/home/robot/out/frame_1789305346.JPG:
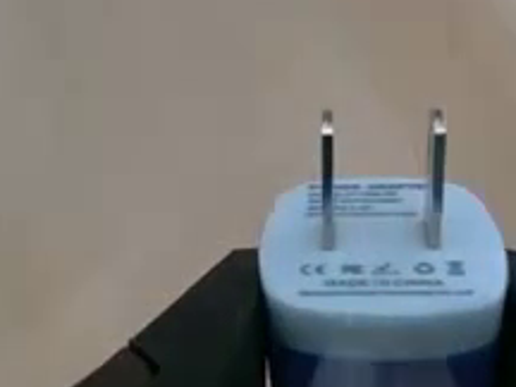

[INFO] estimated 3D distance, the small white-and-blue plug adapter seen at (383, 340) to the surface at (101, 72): 122 mm.
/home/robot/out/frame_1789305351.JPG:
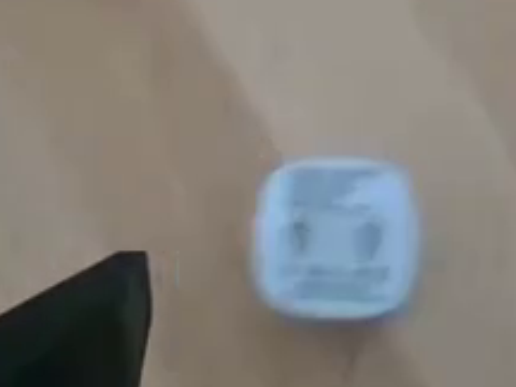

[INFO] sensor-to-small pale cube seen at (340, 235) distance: 171 mm.
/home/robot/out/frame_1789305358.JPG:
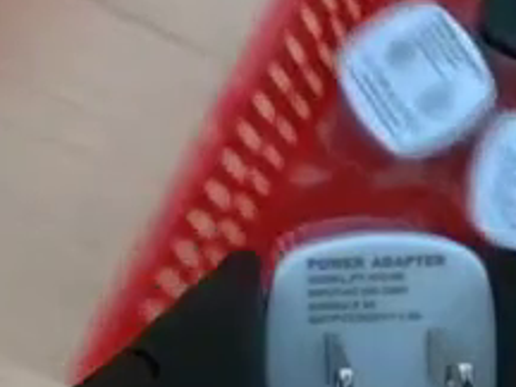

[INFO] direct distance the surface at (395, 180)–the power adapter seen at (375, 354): 105 mm.
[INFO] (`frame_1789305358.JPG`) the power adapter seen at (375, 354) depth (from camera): 92 mm.
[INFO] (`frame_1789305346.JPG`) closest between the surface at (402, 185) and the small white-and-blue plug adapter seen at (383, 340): The small white-and-blue plug adapter seen at (383, 340).
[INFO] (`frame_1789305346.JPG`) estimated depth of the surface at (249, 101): 182 mm.
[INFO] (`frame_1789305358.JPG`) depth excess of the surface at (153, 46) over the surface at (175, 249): 57 mm.
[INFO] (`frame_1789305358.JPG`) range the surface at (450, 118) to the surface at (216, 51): 70 mm.
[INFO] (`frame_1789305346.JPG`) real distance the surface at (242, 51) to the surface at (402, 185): 94 mm.
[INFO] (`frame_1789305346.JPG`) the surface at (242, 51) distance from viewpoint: 189 mm.
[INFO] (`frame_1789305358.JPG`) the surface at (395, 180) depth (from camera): 193 mm.
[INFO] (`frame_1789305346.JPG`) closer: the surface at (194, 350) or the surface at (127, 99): The surface at (194, 350).
